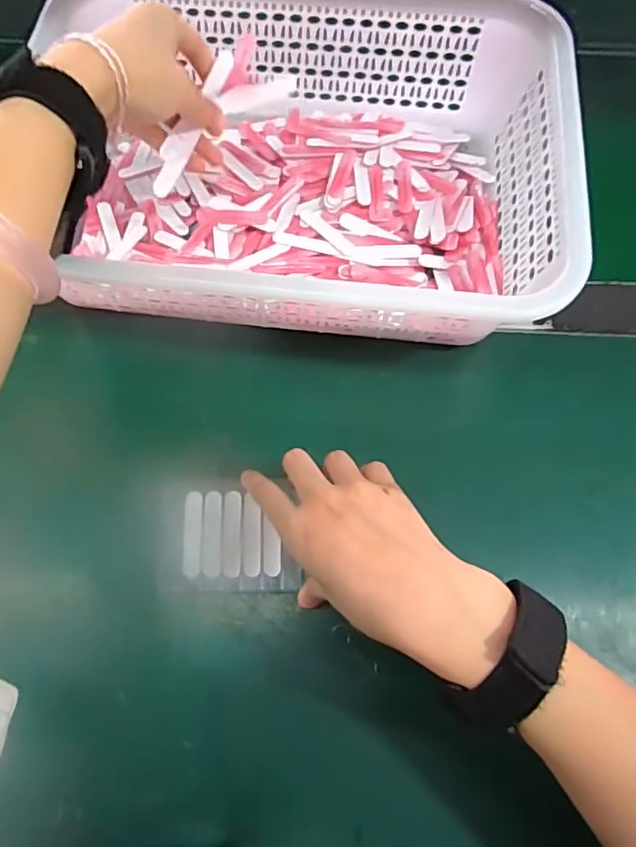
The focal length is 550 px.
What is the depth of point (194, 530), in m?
0.331
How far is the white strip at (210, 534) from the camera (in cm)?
33.1
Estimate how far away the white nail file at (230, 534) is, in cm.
33.1
